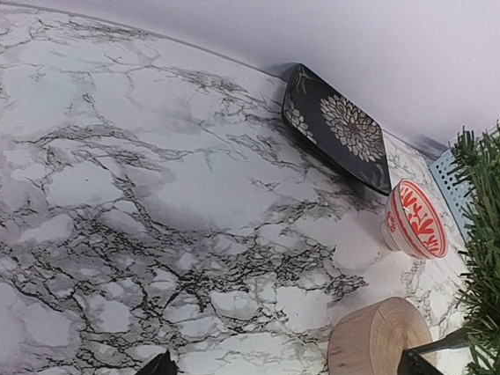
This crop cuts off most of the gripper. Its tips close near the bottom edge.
<question>Tool tip moves 84 cm along its heading. Still short of the dark flowered plate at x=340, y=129 afterwards?</question>
<answer>Nope.</answer>
<question>What move in the plane normal to the approach direction makes the tool tip face the dark flowered plate head-on? I need it in centimetres. Reply in plain English.</question>
<answer>The offset is 8.5 cm to the right and 2.7 cm up.</answer>
